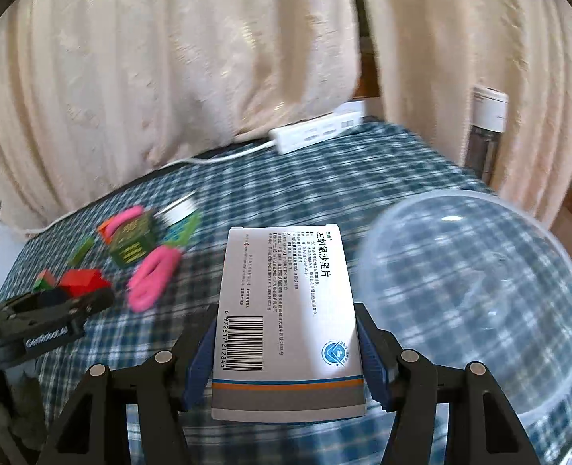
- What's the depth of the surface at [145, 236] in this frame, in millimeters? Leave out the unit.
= 263
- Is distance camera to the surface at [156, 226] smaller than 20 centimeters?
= no
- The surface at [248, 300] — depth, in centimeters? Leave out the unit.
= 10.8
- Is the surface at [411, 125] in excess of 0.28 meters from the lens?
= yes
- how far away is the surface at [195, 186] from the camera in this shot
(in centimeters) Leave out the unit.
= 39.8
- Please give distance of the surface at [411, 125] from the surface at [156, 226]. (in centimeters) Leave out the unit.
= 57.1
